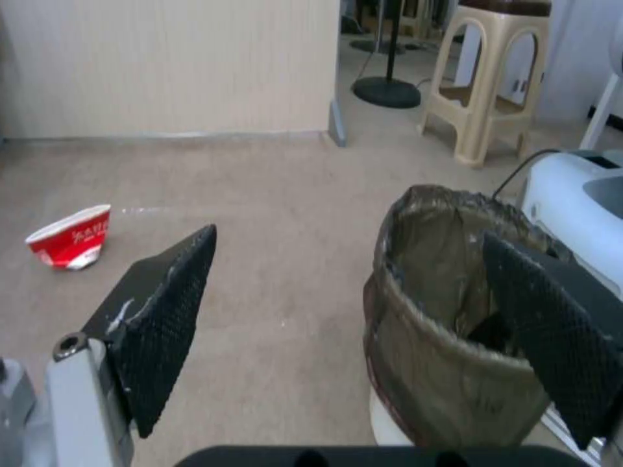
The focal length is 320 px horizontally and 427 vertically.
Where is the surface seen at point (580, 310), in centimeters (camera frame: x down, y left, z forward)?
(1.3, -6.5, 7.6)

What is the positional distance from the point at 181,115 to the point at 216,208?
46.7 cm

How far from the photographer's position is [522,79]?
4.867ft

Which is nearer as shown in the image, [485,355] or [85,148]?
[485,355]

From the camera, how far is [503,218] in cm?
46.5

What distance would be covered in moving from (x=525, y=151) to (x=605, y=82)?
0.864 metres

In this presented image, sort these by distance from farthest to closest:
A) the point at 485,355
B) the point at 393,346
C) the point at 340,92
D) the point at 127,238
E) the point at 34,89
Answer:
the point at 340,92
the point at 34,89
the point at 127,238
the point at 393,346
the point at 485,355

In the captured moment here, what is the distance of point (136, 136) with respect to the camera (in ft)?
3.951

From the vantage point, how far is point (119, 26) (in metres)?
1.061

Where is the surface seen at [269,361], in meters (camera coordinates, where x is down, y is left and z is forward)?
(0.173, 0.076, 0.591)

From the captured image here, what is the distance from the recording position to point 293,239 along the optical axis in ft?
2.811

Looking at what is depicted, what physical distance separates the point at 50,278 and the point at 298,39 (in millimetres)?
980

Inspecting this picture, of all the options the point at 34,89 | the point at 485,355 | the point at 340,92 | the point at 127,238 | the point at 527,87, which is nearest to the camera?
the point at 485,355

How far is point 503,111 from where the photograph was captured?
1.341m

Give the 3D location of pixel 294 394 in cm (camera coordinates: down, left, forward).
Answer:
(20.4, 2.7, 55.2)

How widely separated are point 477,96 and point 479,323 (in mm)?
934

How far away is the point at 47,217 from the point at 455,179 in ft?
4.218

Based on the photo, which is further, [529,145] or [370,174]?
[529,145]

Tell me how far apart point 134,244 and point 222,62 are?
650 millimetres

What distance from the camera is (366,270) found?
79.9cm

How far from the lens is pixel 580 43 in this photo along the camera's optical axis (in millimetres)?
1648

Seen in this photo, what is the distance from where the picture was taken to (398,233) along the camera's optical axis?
457 mm

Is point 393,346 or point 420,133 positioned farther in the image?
point 420,133
